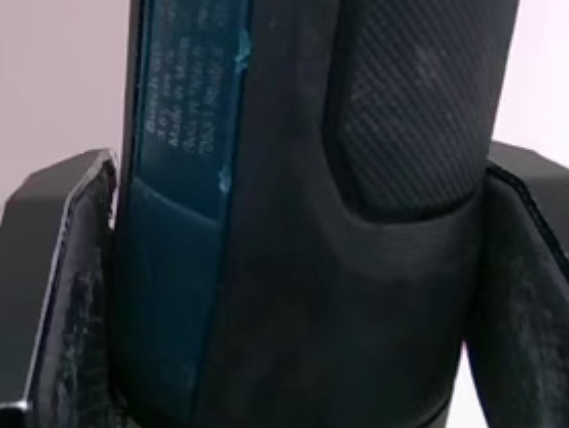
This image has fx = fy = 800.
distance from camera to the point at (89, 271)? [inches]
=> 3.0 in
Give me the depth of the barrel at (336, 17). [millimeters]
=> 65 mm
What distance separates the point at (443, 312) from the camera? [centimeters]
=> 8.1 cm
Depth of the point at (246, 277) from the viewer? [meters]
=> 0.073 m
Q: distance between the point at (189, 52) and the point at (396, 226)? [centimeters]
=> 2.4 cm
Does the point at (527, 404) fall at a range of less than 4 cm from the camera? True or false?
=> False
